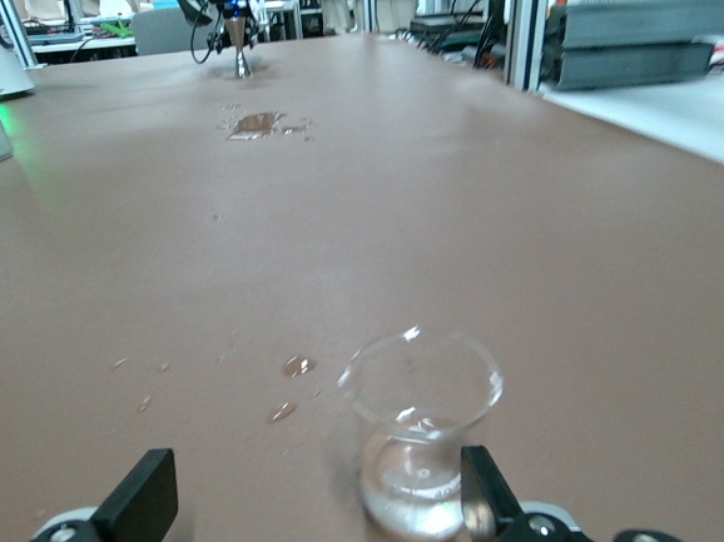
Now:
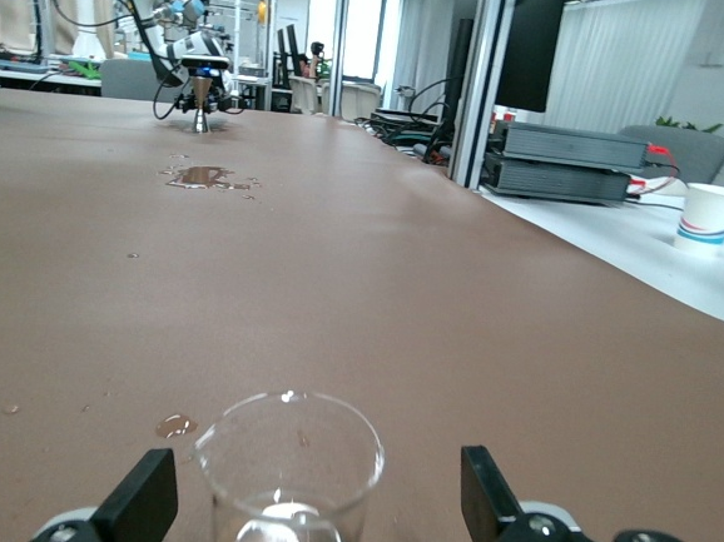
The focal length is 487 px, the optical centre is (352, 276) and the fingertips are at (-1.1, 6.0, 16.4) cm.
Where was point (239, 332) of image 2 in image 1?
[331, 275]
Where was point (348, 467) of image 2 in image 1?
[469, 389]
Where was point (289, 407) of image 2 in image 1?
[412, 342]
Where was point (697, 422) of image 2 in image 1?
out of view
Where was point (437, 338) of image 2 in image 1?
[520, 258]
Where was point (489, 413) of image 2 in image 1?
[585, 327]
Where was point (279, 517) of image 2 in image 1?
[415, 434]
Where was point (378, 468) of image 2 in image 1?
[498, 389]
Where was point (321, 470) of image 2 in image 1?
[445, 392]
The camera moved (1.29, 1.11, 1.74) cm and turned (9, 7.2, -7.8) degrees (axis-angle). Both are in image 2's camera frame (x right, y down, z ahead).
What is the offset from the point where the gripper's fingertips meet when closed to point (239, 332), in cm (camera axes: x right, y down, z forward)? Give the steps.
Match in image 1: (331, 275)
Lens distortion: small
With the camera's turn undone = (331, 275) rotated by (-9, -7.2, 7.8) degrees = (264, 345)
Disparity in x = 264 − 239 = 25 px
Pixels from centre = 264 − 352 = -88 px
Depth = (focal length × move right − pixels from centre × move ahead) / disparity = (487 × 1.29 − (-88) × 1.74) / 25 = (628.23 − (-153.12)) / 25 = 781.35 / 25 = 31.3 cm
Right of the camera = (x − centre x) × depth / focal length = (239 − 352) × 31.3 / 487 = -7.3 cm
Down from the camera = (y − centre y) × depth / focal length = (332 − 276) × 31.3 / 487 = 3.6 cm
Offset = (right, down, depth) − fingertips = (-7.3, 3.6, 31.3) − (-1.1, 6.0, 16.4) = (-6.2, -2.4, 14.9) cm
If I closed now, would that point be between the fingertips? no
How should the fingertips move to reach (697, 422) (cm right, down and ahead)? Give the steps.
Match in image 1: out of view, so can't triangulate
Depth ≈ 26.7 cm
Right of the camera ≈ 19.2 cm
Down from the camera ≈ 8.2 cm
Offset = (right, down, depth) − fingertips = (19.2, 8.2, 26.7) − (-1.1, 6.0, 16.4) = (20.3, 2.2, 10.3) cm
If I closed now, would that point be between the fingertips? no
